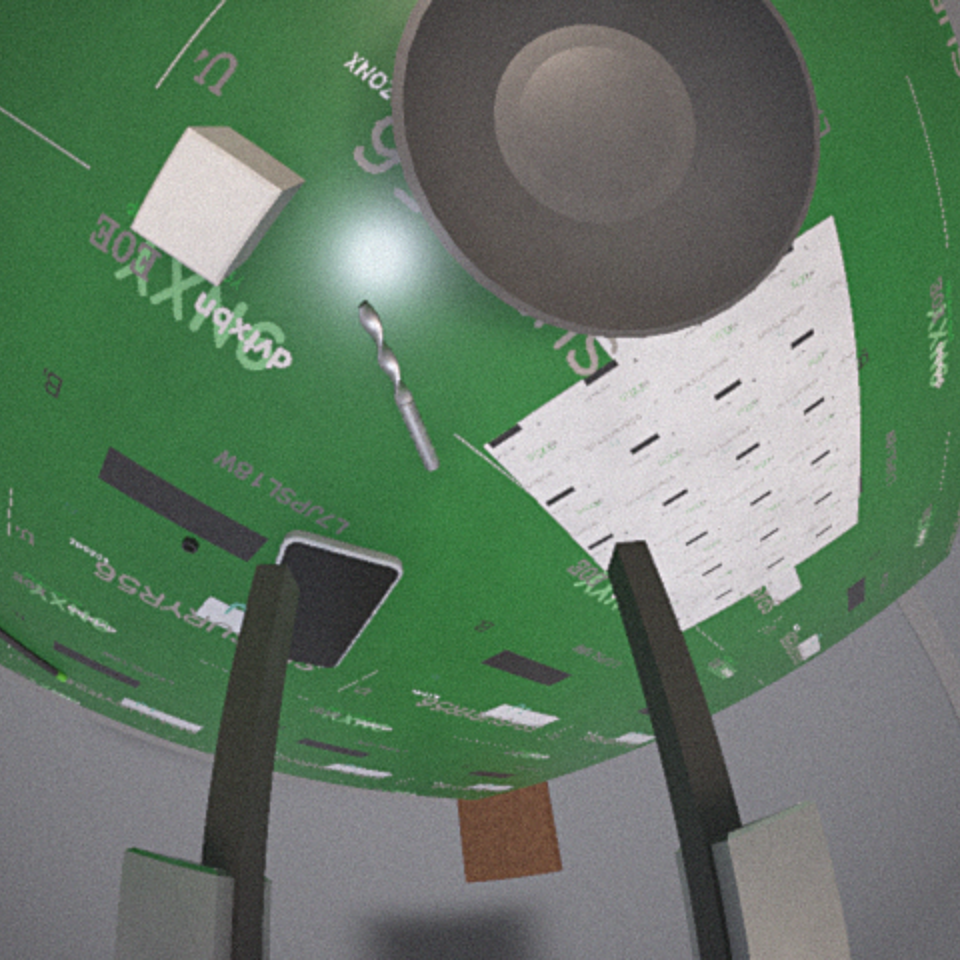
how far do the fingers have to go forward to get to the drill bit
[cm]
10.7
Do you know how far the fingertips are from the bowl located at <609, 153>? [cm]
14.8
How far forward, along the gripper's axis, is the sheet of paper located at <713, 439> from the tips of the jaws? [cm]
11.7
does the block located at <215, 201> fall within 7.5cm of gripper tips
Return a boolean.
False
Gripper needs to go left or right to reach the sheet of paper?
right
What is the projected distance from the fingertips to the nut along the approach direction? [cm]
10.2
Figure out the distance from the fingertips to the phone. [cm]
19.6
How much further along its pointing direction must the tool tip go to reach the level of the surface at <739, 177>? [cm]
9.9
